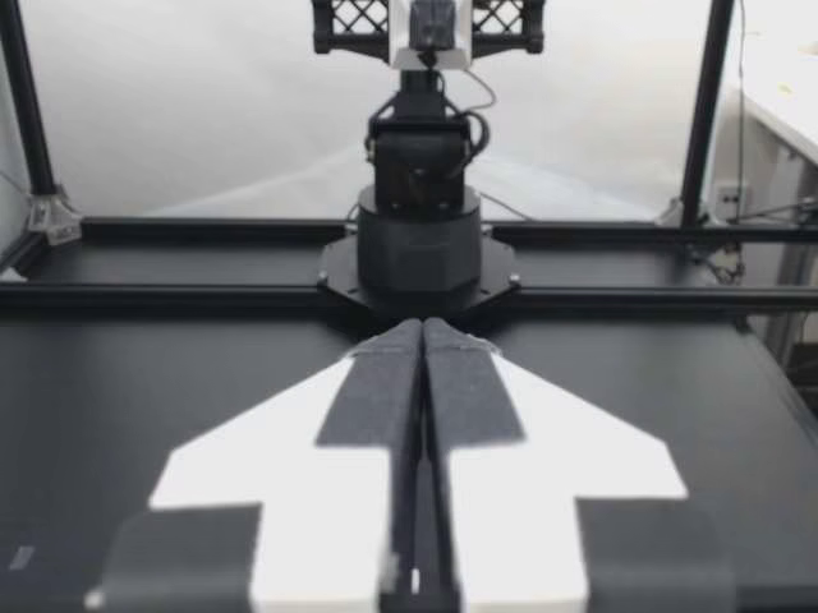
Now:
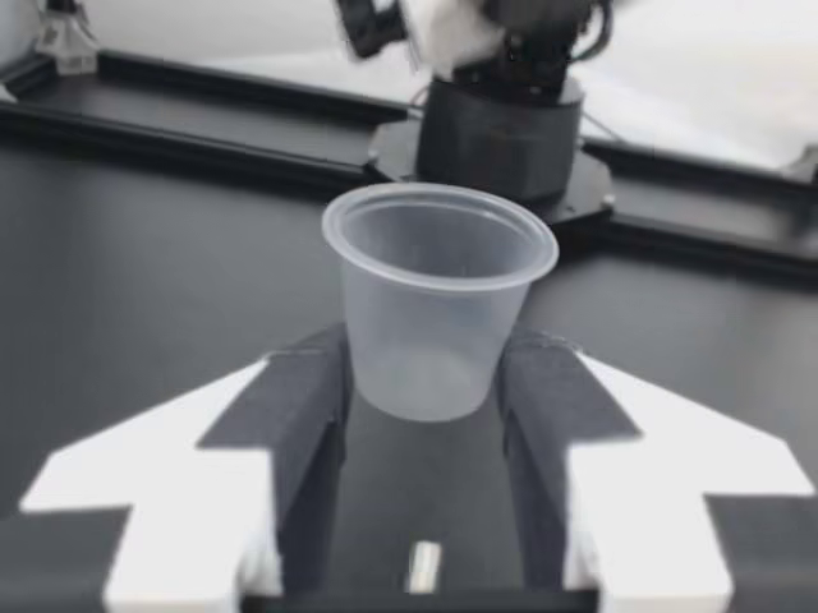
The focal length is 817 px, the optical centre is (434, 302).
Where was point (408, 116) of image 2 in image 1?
[346, 232]
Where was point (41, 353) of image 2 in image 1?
[104, 485]
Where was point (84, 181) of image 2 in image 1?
[98, 340]
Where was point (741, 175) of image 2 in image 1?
[624, 231]
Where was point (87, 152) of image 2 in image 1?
[93, 314]
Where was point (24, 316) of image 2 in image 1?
[84, 459]
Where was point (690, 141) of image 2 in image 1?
[582, 205]
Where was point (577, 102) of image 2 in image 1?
[475, 209]
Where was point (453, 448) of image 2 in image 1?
[419, 500]
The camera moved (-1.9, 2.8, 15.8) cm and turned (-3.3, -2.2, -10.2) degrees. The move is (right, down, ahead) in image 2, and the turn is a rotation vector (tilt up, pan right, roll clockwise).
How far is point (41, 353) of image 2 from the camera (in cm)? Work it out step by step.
Same point in image 1: (104, 485)
Lens distortion: small
Without the rotation = (104, 485) rotated by (3.3, 2.2, 10.2) degrees = (120, 377)
Disparity in x = 120 - 41 = 79 px
Pixels from centre = 120 - 434 = -314 px
Depth = (focal length * move right - pixels from centre * move ahead) / disparity = (817 * (-1.9) - (-314) * 15.8) / 79 = (-1552.3 - (-4961.2)) / 79 = 3408.9 / 79 = 43.2 cm
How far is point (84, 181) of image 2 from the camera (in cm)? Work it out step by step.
Same point in image 1: (98, 340)
Lens distortion: small
Without the rotation = (98, 340) rotated by (3.3, 2.2, 10.2) degrees = (136, 236)
Disparity in y = 236 - 181 = 55 px
Pixels from centre = 236 - 302 = -66 px
Depth = (focal length * move down - pixels from centre * move ahead) / disparity = (817 * 2.8 - (-66) * 15.8) / 55 = (2287.6 - (-1042.8)) / 55 = 3330.4 / 55 = 60.6 cm
